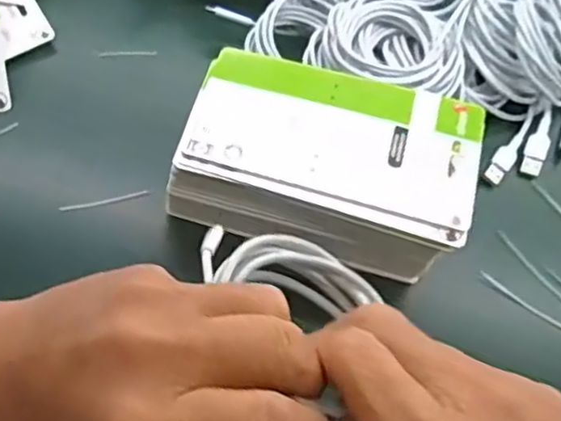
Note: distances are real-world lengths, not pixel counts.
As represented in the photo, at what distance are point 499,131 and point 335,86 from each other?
0.152 m

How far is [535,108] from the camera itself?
54.8cm

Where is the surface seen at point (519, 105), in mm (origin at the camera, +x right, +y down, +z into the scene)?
(175, -81, 546)

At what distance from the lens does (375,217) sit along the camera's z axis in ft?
1.376

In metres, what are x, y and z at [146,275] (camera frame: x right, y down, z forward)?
(-0.048, 0.023, 0.220)

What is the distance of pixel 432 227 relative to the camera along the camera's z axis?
1.360 feet

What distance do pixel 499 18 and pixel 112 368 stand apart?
456 millimetres

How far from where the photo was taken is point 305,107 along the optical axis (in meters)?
0.441

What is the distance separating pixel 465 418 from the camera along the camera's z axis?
8.18 inches

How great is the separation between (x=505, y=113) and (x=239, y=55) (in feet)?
0.719

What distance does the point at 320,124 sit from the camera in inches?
17.15

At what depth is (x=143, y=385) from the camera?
0.187 metres

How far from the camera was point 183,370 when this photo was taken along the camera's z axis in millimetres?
193

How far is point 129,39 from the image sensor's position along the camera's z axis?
0.610 m

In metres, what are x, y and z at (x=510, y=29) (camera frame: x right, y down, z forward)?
(0.166, -0.138, 0.540)
